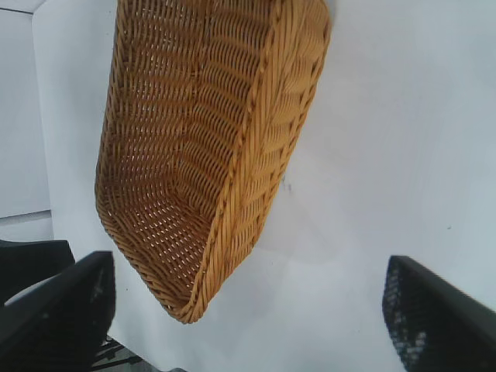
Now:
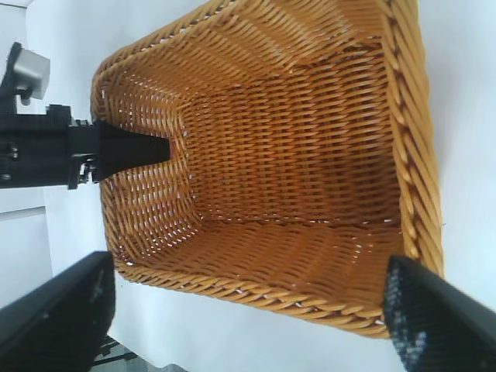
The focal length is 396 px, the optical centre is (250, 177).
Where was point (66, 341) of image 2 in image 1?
on the gripper
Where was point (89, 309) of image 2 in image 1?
on the gripper
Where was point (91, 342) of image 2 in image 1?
on the gripper
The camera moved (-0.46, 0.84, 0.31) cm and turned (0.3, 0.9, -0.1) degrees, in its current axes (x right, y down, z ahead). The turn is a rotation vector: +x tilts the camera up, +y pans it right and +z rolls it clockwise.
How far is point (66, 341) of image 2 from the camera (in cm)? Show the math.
Same point in image 1: it moves with the camera, so can't triangulate
Depth ≈ 9.0 cm
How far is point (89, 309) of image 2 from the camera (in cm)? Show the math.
Same point in image 1: it moves with the camera, so can't triangulate
Depth ≈ 10.1 cm
